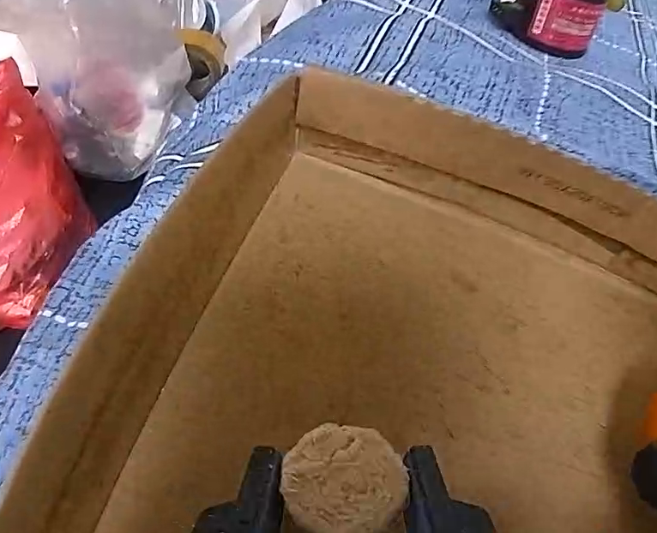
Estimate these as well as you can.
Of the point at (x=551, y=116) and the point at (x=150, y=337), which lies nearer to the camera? The point at (x=150, y=337).
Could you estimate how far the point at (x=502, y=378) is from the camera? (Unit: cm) 15.0 cm.
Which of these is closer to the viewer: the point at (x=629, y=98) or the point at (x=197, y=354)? The point at (x=197, y=354).
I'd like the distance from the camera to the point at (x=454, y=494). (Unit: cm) 12.9 cm.
